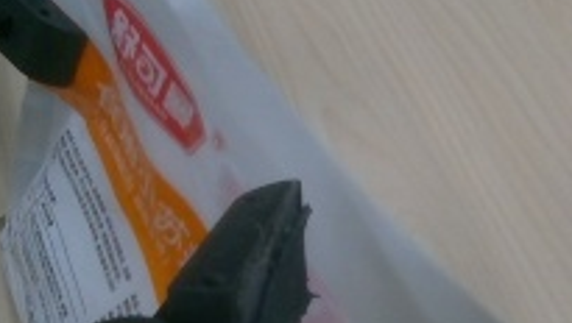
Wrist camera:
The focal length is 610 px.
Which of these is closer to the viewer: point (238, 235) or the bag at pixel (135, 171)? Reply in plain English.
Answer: Comparing point (238, 235) with the bag at pixel (135, 171), the nearer to the camera is point (238, 235).
